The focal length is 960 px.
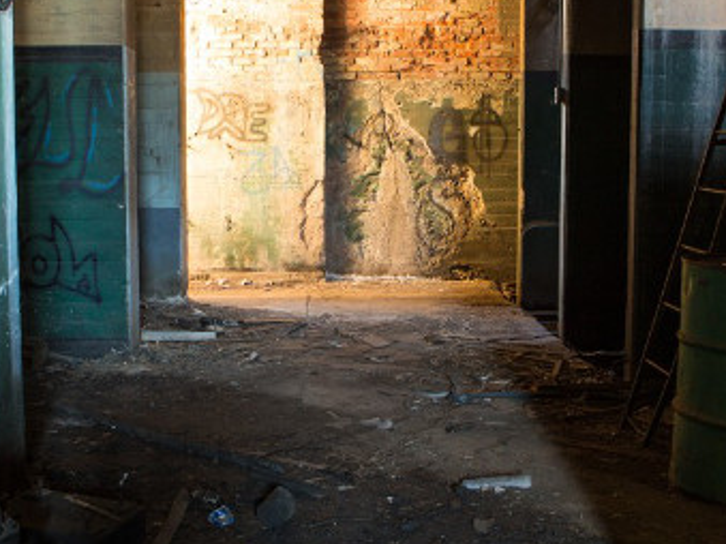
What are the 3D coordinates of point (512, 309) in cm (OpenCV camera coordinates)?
(139, 35, 942)

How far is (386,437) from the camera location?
5344 millimetres

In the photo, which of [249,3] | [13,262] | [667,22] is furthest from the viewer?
[249,3]

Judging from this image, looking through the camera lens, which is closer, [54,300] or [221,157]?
[54,300]

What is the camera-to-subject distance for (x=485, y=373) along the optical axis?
22.5 feet

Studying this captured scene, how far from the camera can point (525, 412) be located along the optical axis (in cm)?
597

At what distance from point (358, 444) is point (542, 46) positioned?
5.36 metres

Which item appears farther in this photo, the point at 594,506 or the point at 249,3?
the point at 249,3

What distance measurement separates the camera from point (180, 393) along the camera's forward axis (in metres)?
6.19

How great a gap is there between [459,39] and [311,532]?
872 centimetres

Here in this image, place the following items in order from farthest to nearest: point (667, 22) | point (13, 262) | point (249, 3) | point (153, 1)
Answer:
point (249, 3) → point (153, 1) → point (667, 22) → point (13, 262)

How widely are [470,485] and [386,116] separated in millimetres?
7713

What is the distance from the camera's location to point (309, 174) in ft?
37.8

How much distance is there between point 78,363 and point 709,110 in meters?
4.61

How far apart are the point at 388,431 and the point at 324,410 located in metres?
0.54

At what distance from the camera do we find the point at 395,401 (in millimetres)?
6090

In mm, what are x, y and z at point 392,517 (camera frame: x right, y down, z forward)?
(120, 1060, 4287)

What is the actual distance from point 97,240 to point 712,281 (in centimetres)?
442

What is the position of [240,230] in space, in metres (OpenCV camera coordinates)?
(-1.48, -0.50, 11.56)

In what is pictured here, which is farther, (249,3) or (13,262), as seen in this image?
(249,3)

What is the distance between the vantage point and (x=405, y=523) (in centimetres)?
422

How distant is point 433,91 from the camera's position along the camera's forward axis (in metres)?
11.8

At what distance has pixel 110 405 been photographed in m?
5.83
